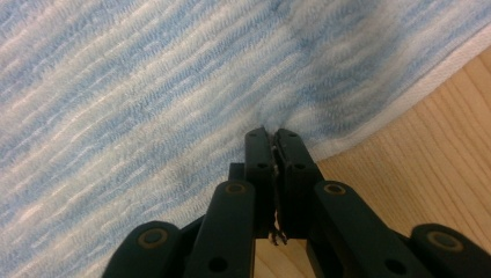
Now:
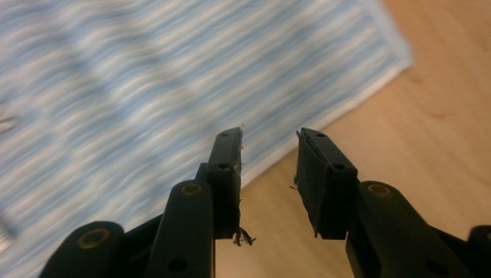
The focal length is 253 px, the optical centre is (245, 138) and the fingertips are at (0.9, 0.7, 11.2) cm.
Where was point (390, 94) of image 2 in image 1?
[453, 89]
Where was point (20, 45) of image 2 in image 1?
out of view
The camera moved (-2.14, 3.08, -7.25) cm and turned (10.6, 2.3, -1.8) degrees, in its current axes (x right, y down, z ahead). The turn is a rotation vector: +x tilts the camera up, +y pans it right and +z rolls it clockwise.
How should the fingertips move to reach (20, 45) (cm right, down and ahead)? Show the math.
In image 1: out of view, so can't triangulate
Estimated depth ≈ 16.9 cm
Right of the camera ≈ -15.2 cm
Down from the camera ≈ -6.3 cm
Offset = (right, down, depth) - fingertips = (-15.2, -6.3, 16.9) - (0.9, 0.7, 11.2) = (-16.1, -7.0, 5.7) cm
Is that point where the fingertips would close? no
